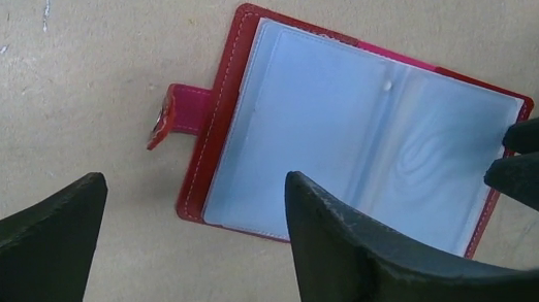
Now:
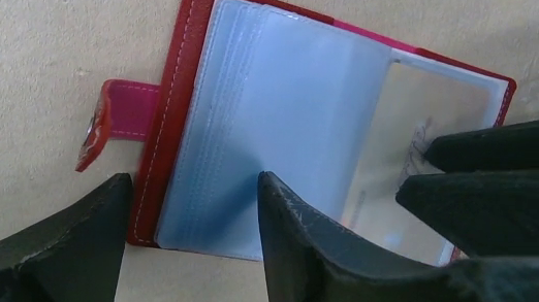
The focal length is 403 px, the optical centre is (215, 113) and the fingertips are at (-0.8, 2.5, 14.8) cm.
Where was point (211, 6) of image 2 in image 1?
[255, 28]
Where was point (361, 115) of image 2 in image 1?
[382, 122]
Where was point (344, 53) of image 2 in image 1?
[366, 70]
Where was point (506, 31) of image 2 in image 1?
[523, 38]
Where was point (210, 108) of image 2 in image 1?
[253, 111]
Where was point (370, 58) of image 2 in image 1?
[389, 71]
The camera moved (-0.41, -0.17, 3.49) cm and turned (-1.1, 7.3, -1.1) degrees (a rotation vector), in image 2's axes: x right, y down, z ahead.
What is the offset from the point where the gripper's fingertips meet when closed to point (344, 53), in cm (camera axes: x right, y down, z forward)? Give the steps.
In image 1: (366, 70)
Lens distortion: small
Without the rotation = (366, 70) rotated by (1.1, -7.3, 1.1) degrees = (311, 66)
Disparity in x = 311 - 344 = -33 px
Pixels from centre = 311 - 215 = 96 px
Depth = (focal length · move right - pixels from centre · move ahead) / disparity = (403 · (-0.41) - 96 · 3.49) / (-33) = (-165.23 - 335.04) / (-33) = -500.27 / (-33) = 15.2 cm
Right of the camera = (x - centre x) · depth / focal length = (344 - 215) · 15.2 / 403 = 4.9 cm
Down from the camera = (y - centre y) · depth / focal length = (53 - 113) · 15.2 / 403 = -2.3 cm
From the fingertips = (right, down, depth) - fingertips = (4.9, -2.3, 15.2) - (-0.8, 2.5, 14.8) = (5.7, -4.8, 0.4) cm
Is that point where the fingertips would close? no
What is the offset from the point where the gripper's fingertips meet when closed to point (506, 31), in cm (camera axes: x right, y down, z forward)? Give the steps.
In image 1: (523, 38)
Lens distortion: small
Without the rotation = (523, 38) rotated by (1.1, -7.3, 1.1) degrees = (451, 41)
Disparity in x = 451 - 506 = -55 px
Pixels from centre = 451 - 215 = 236 px
Depth = (focal length · move right - pixels from centre · move ahead) / disparity = (403 · (-0.41) - 236 · 3.49) / (-55) = (-165.23 - 823.64) / (-55) = -988.87 / (-55) = 18.0 cm
Right of the camera ≈ 13.2 cm
Down from the camera ≈ -3.7 cm
From the fingertips = (right, down, depth) - fingertips = (13.2, -3.7, 18.0) - (-0.8, 2.5, 14.8) = (14.0, -6.2, 3.2) cm
Is that point where the fingertips would close? no
